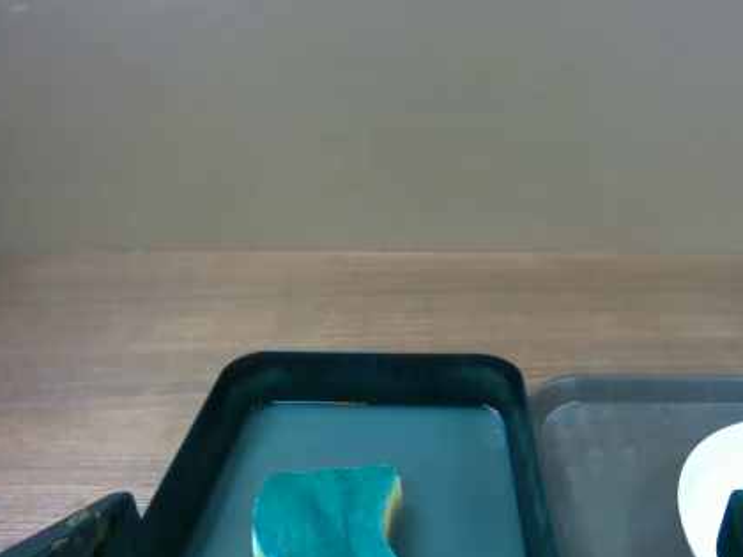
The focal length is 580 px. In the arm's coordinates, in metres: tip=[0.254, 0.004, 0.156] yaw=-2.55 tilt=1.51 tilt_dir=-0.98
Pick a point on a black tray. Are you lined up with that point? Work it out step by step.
Black tray: pixel (623, 425)
Going straight down, the gripper lands: below the picture
Gap right in the picture ≈ 0.126 m
Gap up in the picture ≈ 0.224 m
Picture right, in the arm's axes = (cos(yaw), sin(yaw)) = (cos(-2.55), sin(-2.55)) = (-0.830, -0.558)
Picture up, in the arm's axes = (-sin(yaw), cos(yaw)) = (0.558, -0.830)
Move = gap right × picture right + gap up × picture up = 0.126 × (-0.830, -0.558) + 0.224 × (0.558, -0.830) = (0.020, -0.256) m
Goal = tip + move = (0.254, 0.004) + (0.020, -0.256) = (0.274, -0.252) m
Length of the move = √(0.020² + (-0.256)²) = 0.257 m
Lined up (within 0.02 m)? 0.257 ≥ 0.02, so no
